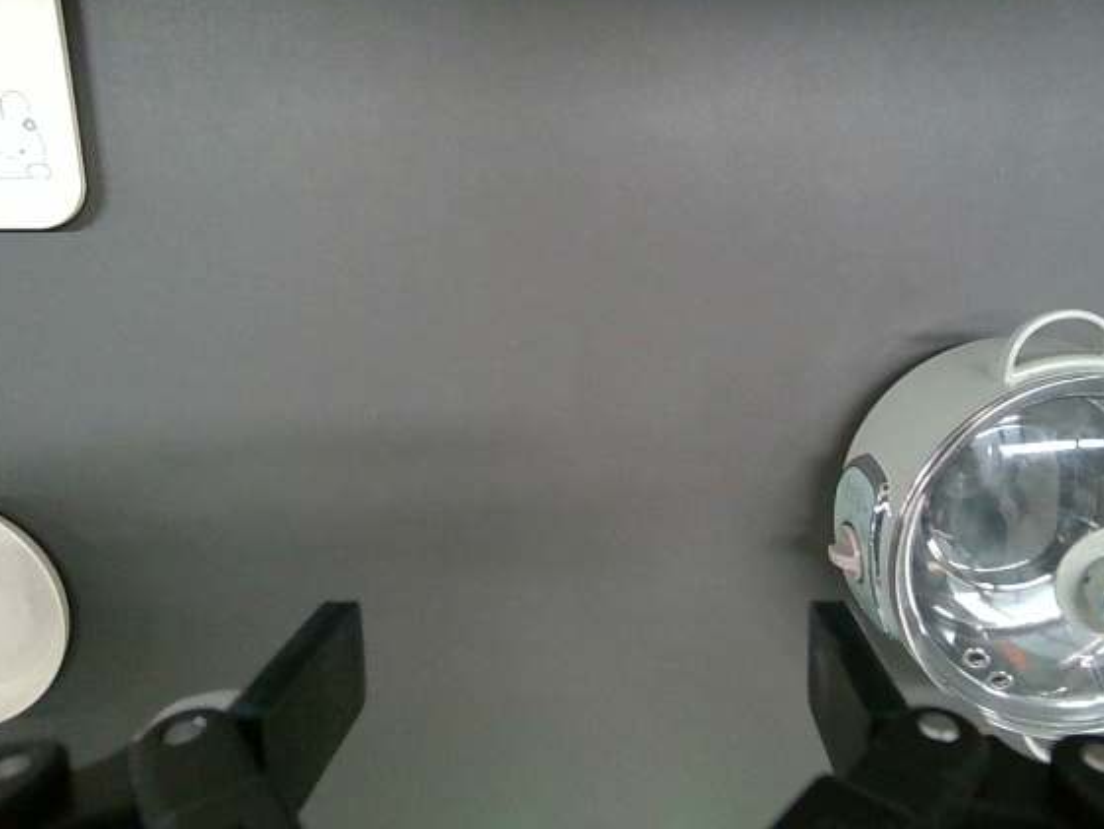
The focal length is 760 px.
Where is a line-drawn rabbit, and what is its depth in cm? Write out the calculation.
Pixel: (14, 144)
Edges: (18, 93), (18, 178)
Apparent span = 178 − 93 = 85 px
Physical span ≈ 6.0 cm
Depth = focal length × physical span / apparent span = 760 × 6.0 / 85 = 53.6 cm
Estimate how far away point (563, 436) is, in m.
0.593
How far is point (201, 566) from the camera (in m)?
0.616
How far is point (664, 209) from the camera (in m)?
0.561
